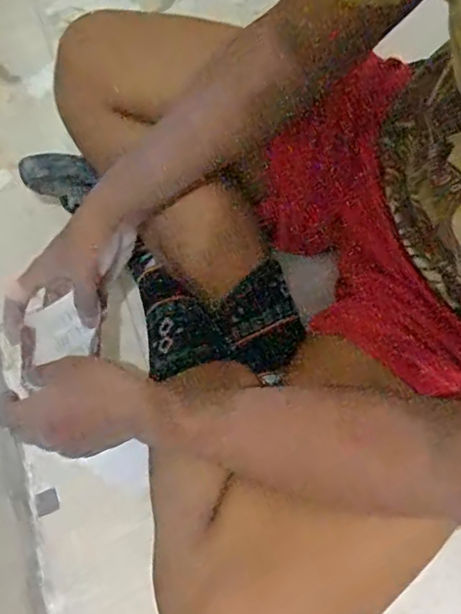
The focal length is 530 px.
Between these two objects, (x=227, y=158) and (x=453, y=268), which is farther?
(x=227, y=158)

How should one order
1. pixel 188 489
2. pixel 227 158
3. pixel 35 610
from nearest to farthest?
pixel 188 489, pixel 227 158, pixel 35 610

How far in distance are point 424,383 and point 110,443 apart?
0.264 metres

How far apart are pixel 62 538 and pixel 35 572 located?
0.042m

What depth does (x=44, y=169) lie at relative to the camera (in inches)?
24.63

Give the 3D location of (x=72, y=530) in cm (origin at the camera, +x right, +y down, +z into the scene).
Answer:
(-17.4, 24.7, 61.0)

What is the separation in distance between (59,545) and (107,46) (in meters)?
0.531

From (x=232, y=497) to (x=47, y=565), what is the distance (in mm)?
305

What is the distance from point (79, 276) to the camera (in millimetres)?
518

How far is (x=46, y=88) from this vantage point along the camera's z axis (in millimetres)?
769

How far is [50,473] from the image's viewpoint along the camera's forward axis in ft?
2.050

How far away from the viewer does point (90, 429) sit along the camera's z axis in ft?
1.468

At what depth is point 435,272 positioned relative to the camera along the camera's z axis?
42.9 cm

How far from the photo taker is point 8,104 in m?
0.780

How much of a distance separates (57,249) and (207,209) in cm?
14.6

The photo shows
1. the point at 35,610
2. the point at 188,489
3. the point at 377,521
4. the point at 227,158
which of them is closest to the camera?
the point at 377,521

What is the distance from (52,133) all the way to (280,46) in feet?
1.345

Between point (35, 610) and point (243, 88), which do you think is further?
point (35, 610)

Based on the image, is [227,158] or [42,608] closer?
[227,158]

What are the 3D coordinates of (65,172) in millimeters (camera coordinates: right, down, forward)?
(-189, -155, 619)

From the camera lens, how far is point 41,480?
0.623 meters

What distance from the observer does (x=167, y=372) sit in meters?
0.528

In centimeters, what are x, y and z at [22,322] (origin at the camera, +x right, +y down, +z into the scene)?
(-19.4, 1.4, 51.5)
